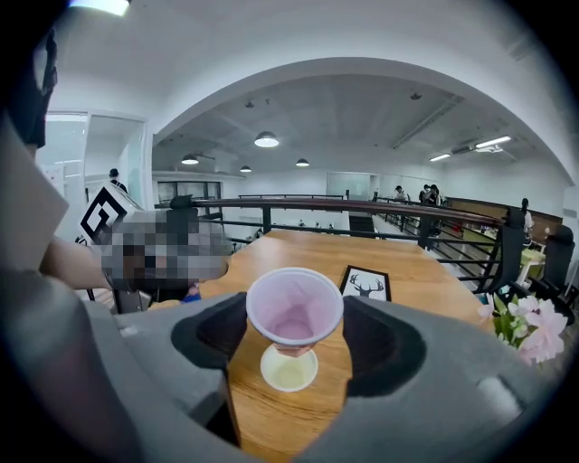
**Please tell me the depth of pixel [386, 118] as seen from the camera. (Unit: m)**
Pixel [386, 118] sits about 3.0 metres away.

**Quick one: the red cup at [295, 312] or pixel [364, 303], which is farther out from the camera?**
The red cup at [295, 312] is the more distant one.

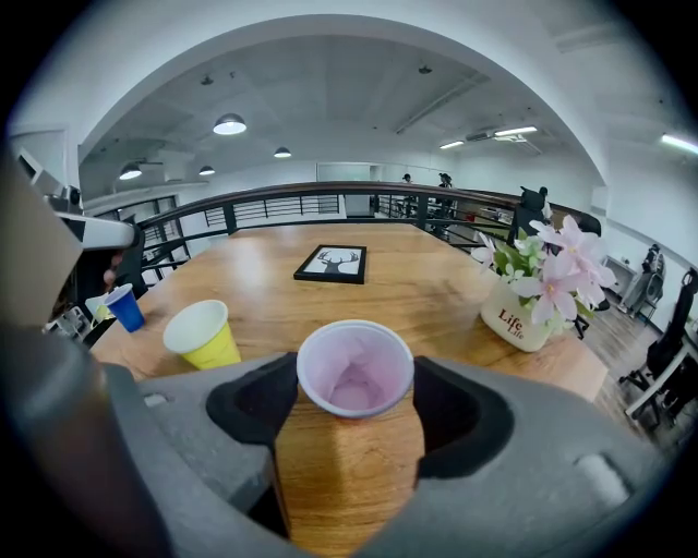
**Please tell me the depth of pixel [381, 366] as seen from the camera. (Unit: m)**
Pixel [381, 366] sits about 0.1 metres away.

**Quick one: the pink cup at [354, 371] or pixel [313, 209], which is farther out from the camera?**
Pixel [313, 209] is the more distant one.

